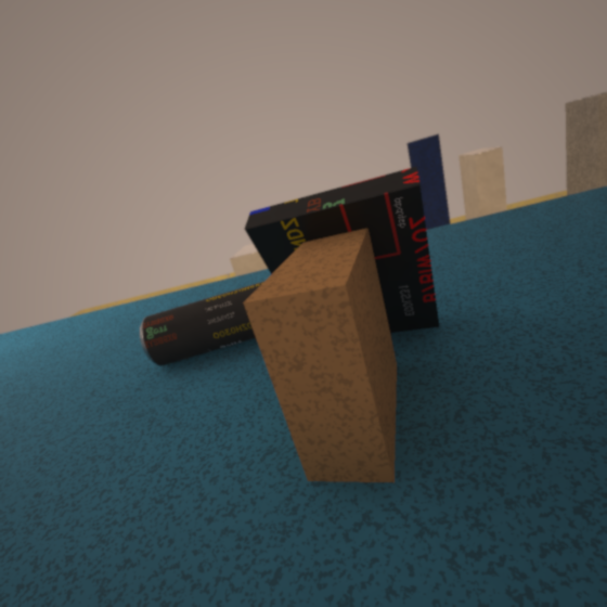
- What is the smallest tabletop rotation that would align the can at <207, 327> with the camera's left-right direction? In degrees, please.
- 6°
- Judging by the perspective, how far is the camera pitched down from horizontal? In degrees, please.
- 20°
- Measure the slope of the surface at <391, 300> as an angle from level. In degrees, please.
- 64°
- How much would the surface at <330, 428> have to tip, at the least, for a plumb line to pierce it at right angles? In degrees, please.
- 90°
